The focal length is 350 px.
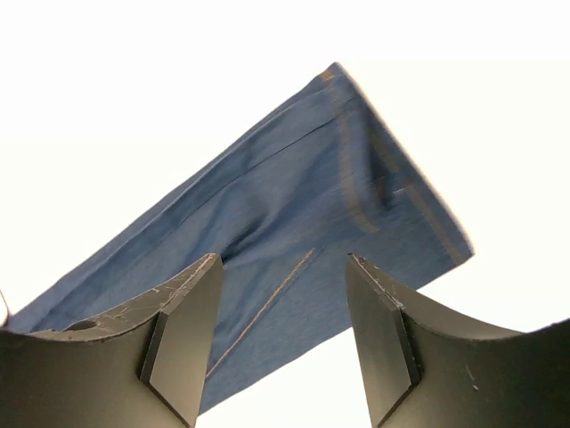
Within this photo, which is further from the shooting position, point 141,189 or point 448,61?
point 141,189

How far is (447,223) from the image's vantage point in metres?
0.235

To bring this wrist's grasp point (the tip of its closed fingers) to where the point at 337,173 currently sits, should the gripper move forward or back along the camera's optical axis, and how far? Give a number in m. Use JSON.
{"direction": "forward", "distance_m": 0.100}

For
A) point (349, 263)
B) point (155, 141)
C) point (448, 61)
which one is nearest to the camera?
point (349, 263)

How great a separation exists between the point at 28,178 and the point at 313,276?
0.282 meters

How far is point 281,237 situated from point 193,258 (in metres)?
0.076

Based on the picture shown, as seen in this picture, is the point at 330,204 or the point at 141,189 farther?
the point at 141,189

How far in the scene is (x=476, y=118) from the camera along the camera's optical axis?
0.224 meters

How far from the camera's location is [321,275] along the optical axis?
26.1cm

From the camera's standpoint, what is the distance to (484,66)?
8.63 inches

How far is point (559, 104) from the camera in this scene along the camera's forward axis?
0.211m

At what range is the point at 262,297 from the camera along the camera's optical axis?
276 mm

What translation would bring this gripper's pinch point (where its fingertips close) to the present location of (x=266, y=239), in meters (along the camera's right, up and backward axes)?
(-0.012, 0.000, -0.120)

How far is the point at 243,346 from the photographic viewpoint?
286 mm

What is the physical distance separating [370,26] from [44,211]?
1.058 feet

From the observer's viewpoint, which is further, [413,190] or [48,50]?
[48,50]

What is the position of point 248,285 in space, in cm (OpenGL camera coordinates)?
(-2.6, -5.8, -27.8)

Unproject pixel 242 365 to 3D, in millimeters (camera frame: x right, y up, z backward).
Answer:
(-32, -126, -289)

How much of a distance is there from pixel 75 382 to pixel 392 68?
24.2 cm

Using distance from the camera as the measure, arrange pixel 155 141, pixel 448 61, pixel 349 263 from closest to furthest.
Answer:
pixel 349 263, pixel 448 61, pixel 155 141

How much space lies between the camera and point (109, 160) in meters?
0.300

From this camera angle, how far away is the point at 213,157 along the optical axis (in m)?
0.274

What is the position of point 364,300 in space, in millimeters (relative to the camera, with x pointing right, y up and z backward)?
(27, -28, -113)

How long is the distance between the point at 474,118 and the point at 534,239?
3.44 inches

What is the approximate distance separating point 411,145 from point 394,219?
51 mm

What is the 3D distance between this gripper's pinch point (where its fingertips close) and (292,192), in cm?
11.6

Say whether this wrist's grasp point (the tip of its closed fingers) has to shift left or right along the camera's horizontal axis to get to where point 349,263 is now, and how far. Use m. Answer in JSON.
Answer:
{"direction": "right", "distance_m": 0.027}
